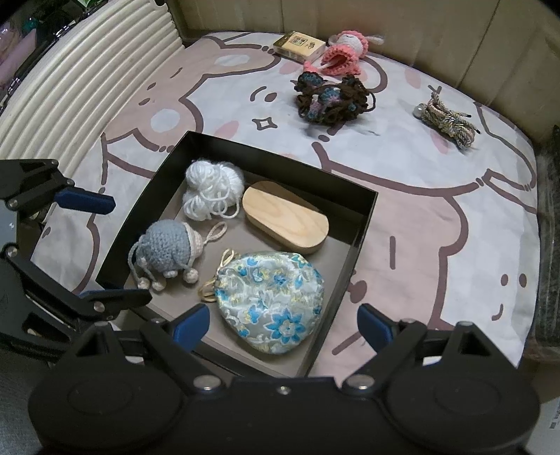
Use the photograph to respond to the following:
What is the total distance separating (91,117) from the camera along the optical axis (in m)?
0.355

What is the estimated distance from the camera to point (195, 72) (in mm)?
385

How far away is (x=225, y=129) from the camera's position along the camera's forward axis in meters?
0.323

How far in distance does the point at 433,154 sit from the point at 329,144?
139 millimetres

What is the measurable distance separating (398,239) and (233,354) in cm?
20.9

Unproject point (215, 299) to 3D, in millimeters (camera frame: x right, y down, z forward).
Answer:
(-65, 72, 251)

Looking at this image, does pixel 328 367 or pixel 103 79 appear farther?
pixel 103 79

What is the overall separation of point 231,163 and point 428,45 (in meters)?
0.365

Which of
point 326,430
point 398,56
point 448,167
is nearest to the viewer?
point 326,430

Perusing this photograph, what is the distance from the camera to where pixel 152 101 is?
1.183 feet

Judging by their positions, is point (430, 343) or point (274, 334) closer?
point (430, 343)

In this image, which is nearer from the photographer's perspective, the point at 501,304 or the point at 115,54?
the point at 501,304

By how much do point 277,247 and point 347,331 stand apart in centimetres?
11.0

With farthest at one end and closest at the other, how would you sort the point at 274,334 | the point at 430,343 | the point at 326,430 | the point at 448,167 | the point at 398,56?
the point at 398,56
the point at 448,167
the point at 274,334
the point at 430,343
the point at 326,430

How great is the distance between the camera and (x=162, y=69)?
39.8cm

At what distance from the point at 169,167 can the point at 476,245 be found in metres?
0.359

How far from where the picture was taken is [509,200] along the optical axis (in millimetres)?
263

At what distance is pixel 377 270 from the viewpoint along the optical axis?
0.812 ft

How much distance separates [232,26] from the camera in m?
0.422

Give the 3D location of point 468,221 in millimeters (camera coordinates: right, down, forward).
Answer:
(226, -11, 258)

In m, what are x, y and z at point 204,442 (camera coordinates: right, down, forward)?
(-0.014, 0.039, 0.035)

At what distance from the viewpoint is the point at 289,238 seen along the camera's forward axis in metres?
0.247
